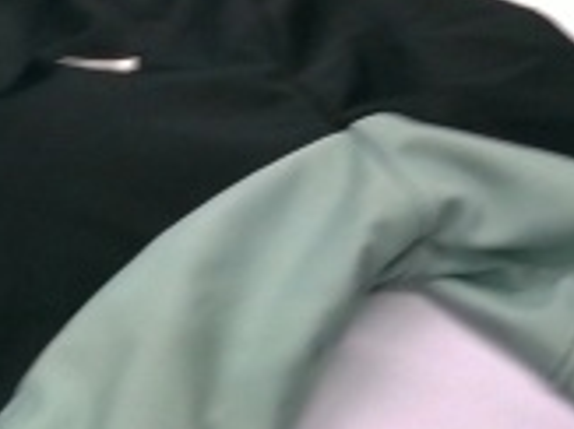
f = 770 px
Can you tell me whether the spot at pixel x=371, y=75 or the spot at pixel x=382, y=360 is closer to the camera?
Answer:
the spot at pixel x=382, y=360
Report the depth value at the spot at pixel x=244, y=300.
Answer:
17.0 cm
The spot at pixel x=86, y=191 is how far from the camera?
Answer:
17.9 cm
